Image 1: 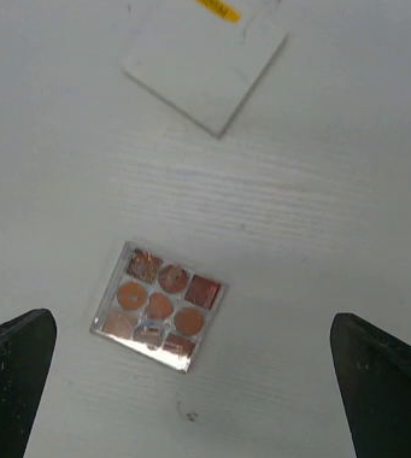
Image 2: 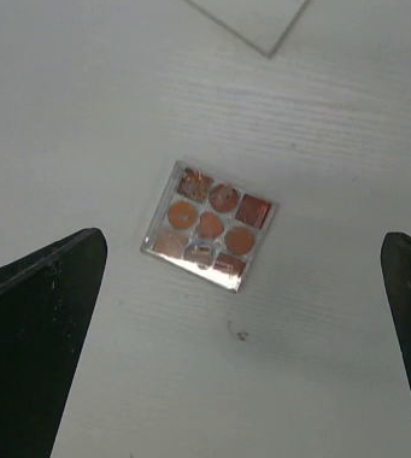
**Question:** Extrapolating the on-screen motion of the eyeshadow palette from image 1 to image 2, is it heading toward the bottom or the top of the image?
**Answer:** the top

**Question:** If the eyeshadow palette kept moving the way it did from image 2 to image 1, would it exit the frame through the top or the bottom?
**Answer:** the bottom

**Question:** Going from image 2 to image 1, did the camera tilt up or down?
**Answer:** up

